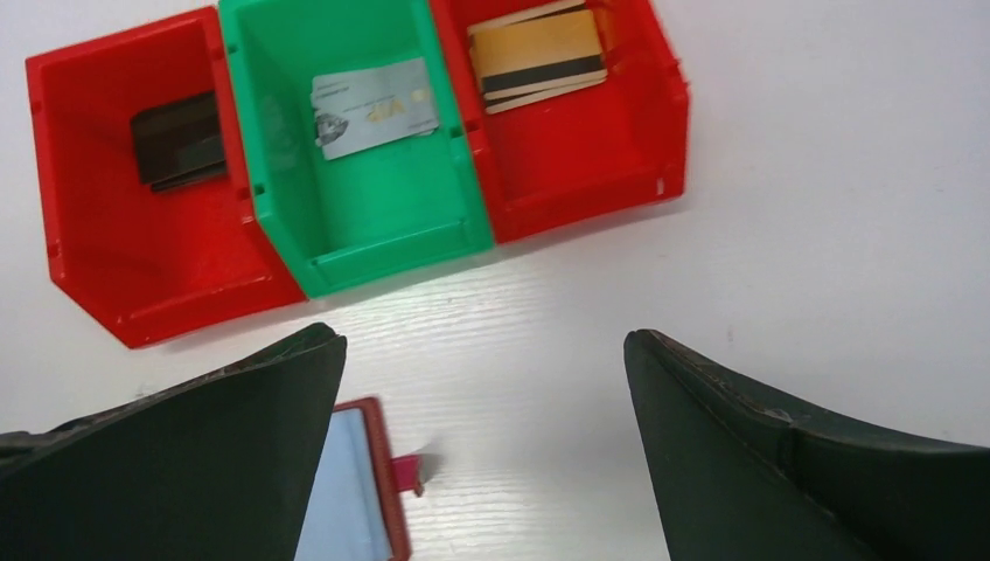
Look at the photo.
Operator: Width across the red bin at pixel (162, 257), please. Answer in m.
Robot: Approximately 0.12 m.
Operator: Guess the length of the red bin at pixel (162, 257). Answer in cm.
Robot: 18 cm or so.
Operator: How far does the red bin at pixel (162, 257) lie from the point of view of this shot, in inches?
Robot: Around 14 in.
